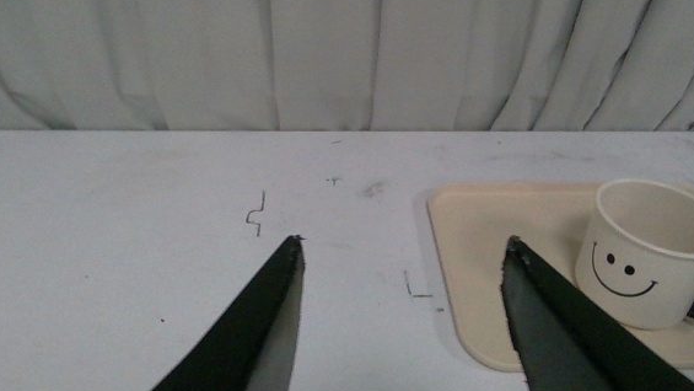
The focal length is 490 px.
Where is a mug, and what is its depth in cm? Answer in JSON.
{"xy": [670, 264], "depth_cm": 33.6}
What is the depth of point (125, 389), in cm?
33.7
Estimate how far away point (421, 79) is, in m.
0.582
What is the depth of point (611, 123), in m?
0.637
